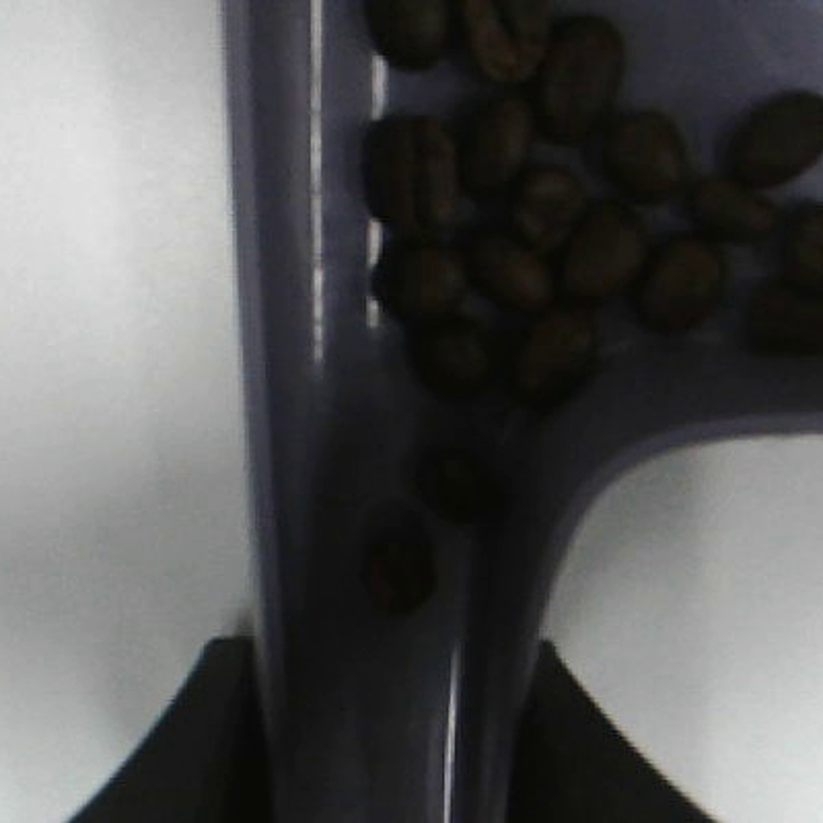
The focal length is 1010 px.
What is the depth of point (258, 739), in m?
0.105
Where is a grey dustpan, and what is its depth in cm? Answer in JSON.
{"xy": [352, 414], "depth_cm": 12.6}
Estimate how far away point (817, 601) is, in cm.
13.4
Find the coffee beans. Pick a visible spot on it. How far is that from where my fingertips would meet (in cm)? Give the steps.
Where the fingertips would meet: at (367, 716), depth ≈ 12.1 cm
Coffee beans: at (622, 186), depth ≈ 11.7 cm
Ahead = object depth - fingertip depth = 11.7 - 12.1 = -0.4 cm
Right of the fingertips ≈ 2.9 cm
Down from the fingertips ≈ -6.2 cm
Total distance = sqrt(ahead^2 + right^2 + down^2) = sqrt((-0.4)^2 + 2.9^2 + (-6.2)^2) = 6.9 cm
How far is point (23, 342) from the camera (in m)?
0.119
